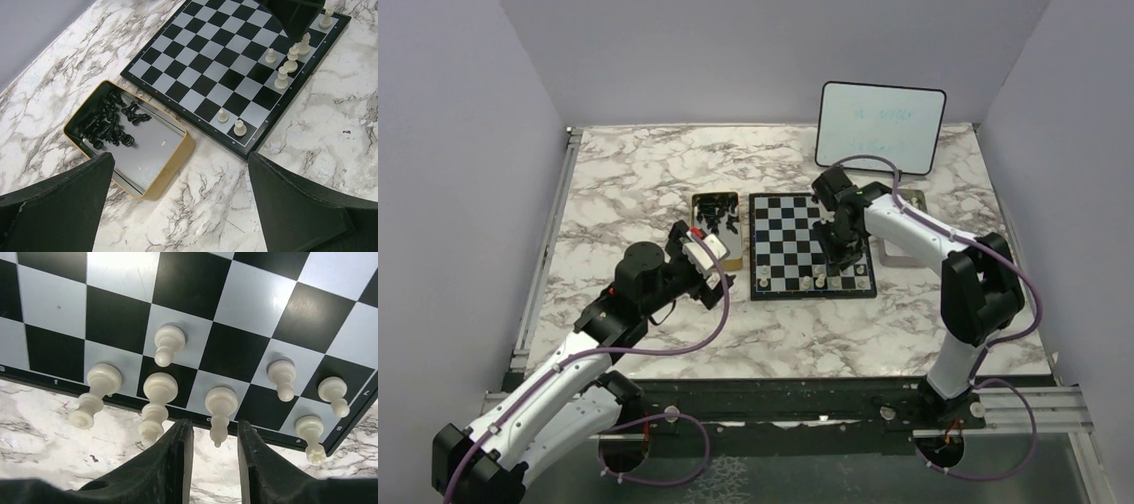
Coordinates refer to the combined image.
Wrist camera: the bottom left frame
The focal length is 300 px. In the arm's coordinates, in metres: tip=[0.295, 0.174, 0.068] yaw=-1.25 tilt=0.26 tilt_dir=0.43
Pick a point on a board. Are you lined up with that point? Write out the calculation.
Board: pixel (137, 259)
Spot straight below the gripper: (218, 384)
Error right in the picture: about -0.035 m
Error up in the picture: about 0.071 m
Picture right, in the arm's axes = (cos(yaw), sin(yaw)) = (cos(-1.25), sin(-1.25)) = (0.315, -0.949)
Picture up, in the arm's axes = (-sin(yaw), cos(yaw)) = (0.949, 0.315)
Move = error right * picture right + error up * picture up = -0.035 * (0.315, -0.949) + 0.071 * (0.949, 0.315) = (0.056, 0.056) m
New position = tip + move = (0.295, 0.174) + (0.056, 0.056) = (0.351, 0.230) m
Distance to move = sqrt(0.056^2 + 0.056^2) = 0.079 m
Lined up (within 0.02 m)? 0.079 >= 0.02, so no
